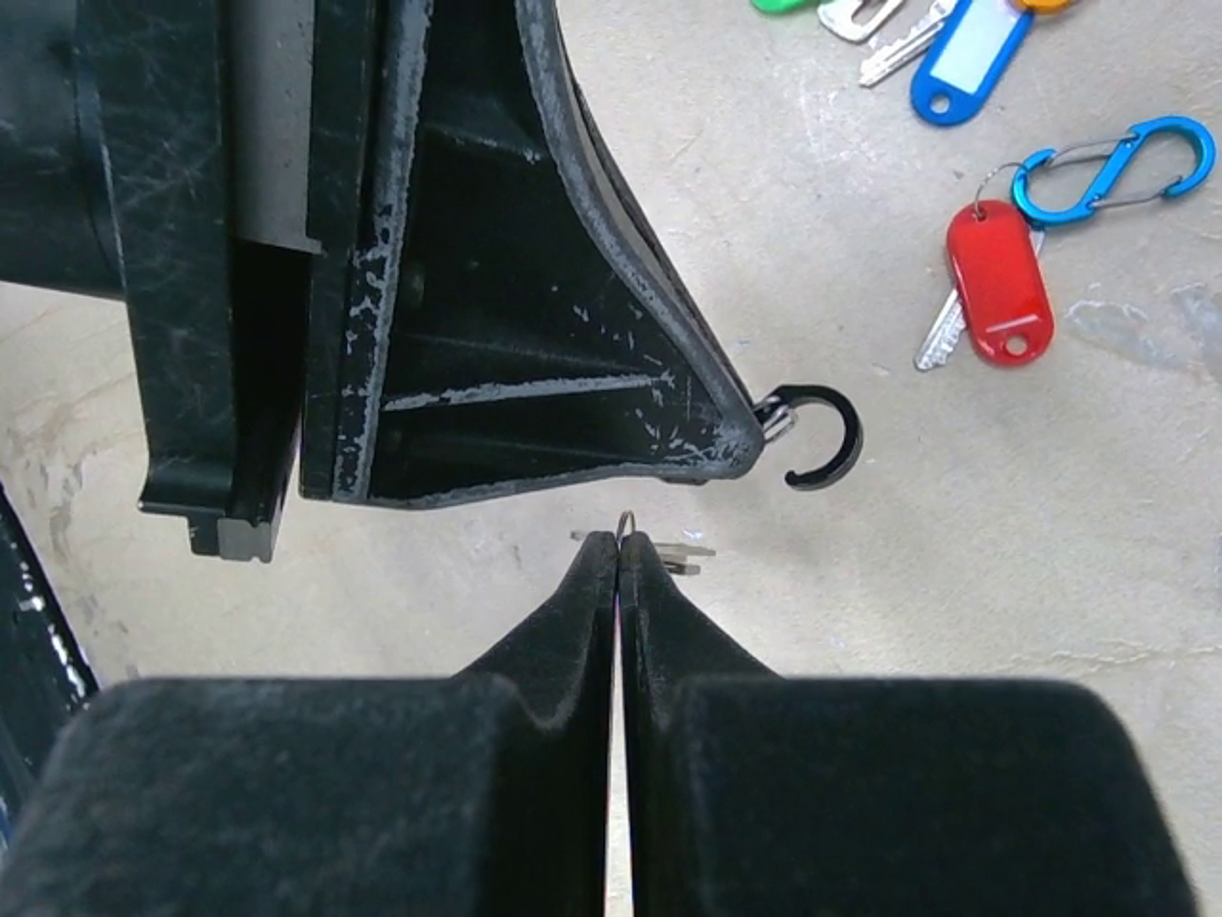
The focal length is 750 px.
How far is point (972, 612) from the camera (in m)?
0.22
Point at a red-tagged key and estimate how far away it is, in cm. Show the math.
Pixel: (995, 262)
Edges: (977, 205), (1022, 364)
Apparent size = √((1022 - 977)² + (364 - 205)²) = 165 px
Real size ≈ 4.9 cm
Depth = focal length · real size / apparent size = 750 · 4.9 / 165 = 22.3 cm
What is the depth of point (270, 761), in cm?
3.2
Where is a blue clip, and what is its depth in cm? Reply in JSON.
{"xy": [1194, 132], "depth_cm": 20.4}
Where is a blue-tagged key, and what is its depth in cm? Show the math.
Pixel: (982, 37)
Edges: (935, 40), (999, 78)
Apparent size = √((999 - 935)² + (78 - 40)²) = 74 px
Real size ≈ 2.2 cm
Depth = focal length · real size / apparent size = 750 · 2.2 / 74 = 22.3 cm
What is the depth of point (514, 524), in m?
0.26
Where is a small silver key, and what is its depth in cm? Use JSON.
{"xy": [948, 329], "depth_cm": 22.3}
